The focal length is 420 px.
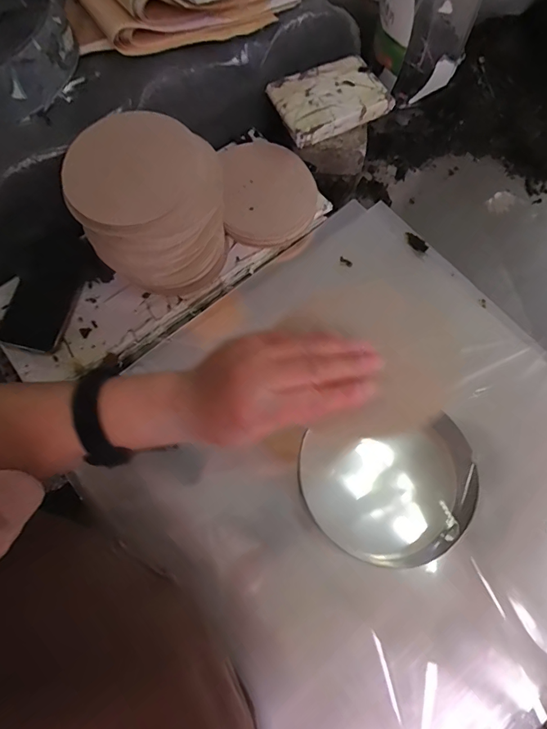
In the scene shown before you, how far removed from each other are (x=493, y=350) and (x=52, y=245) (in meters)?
0.584

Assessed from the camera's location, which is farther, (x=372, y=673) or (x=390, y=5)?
(x=390, y=5)

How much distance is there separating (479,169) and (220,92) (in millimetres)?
388

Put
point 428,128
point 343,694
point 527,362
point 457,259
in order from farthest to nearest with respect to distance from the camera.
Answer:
point 428,128 → point 457,259 → point 527,362 → point 343,694

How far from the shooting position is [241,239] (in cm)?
54.0

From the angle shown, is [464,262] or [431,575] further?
[464,262]

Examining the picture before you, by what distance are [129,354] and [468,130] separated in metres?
0.594

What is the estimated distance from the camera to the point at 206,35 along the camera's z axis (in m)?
0.523

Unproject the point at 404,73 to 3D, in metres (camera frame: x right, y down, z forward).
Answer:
(0.187, -0.416, 0.602)

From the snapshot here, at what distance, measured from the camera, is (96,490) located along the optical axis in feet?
1.817

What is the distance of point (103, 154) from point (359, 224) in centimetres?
33.2

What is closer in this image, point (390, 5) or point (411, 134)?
point (390, 5)

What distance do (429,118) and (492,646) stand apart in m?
0.696

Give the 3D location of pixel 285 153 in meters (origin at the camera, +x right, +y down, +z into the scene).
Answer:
(0.016, -0.292, 0.580)

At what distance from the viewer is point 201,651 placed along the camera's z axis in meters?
0.297

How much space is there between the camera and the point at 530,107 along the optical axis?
640 mm

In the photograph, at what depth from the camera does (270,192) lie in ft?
1.859

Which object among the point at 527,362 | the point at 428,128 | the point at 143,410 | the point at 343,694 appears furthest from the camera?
the point at 428,128

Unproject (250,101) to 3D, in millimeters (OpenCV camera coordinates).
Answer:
(-32, -370, 592)

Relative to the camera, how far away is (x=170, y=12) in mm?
476

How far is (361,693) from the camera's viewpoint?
1.357 ft

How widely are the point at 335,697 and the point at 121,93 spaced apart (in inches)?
27.85

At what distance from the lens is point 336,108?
555 mm
